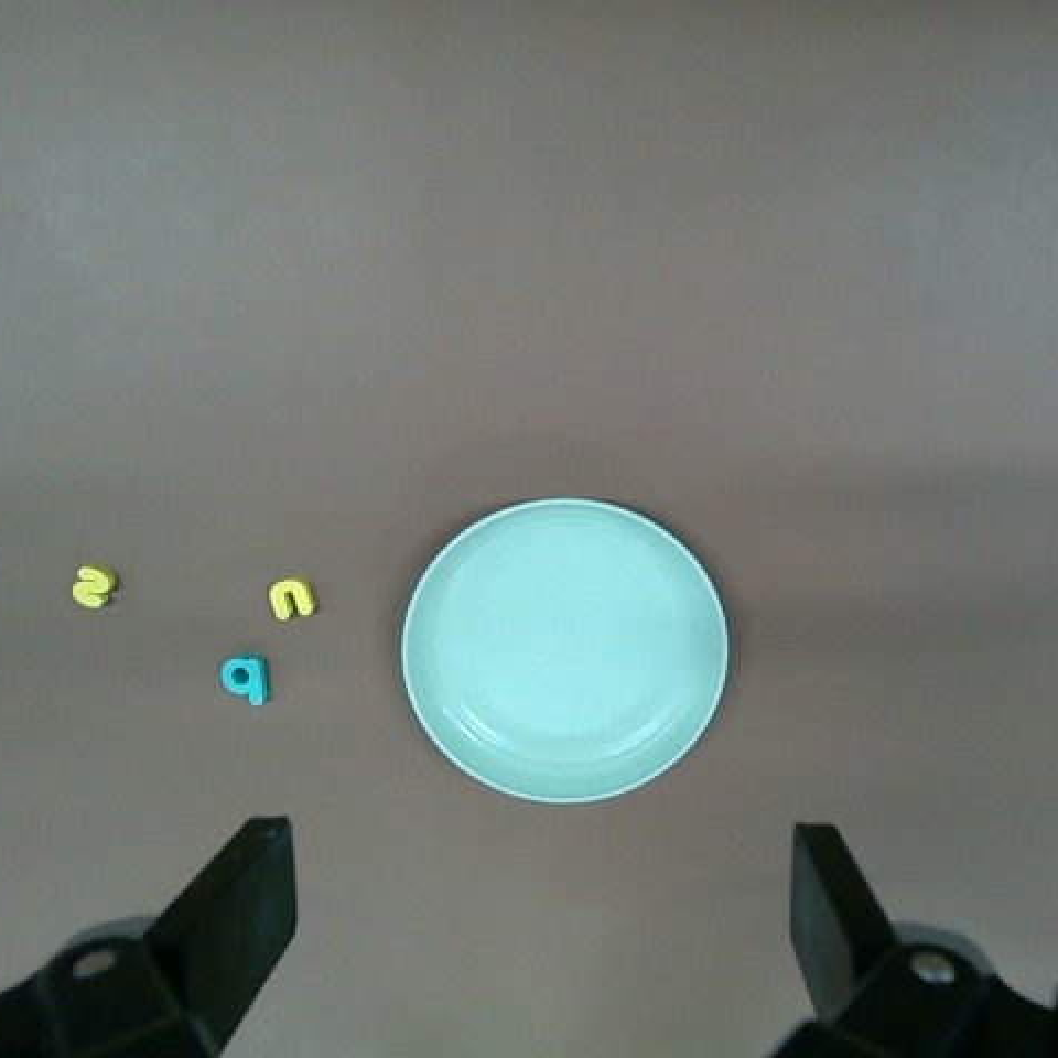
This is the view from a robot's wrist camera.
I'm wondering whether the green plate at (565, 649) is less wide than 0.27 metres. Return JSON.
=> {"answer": true}
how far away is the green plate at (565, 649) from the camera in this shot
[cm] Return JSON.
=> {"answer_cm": 54.3}
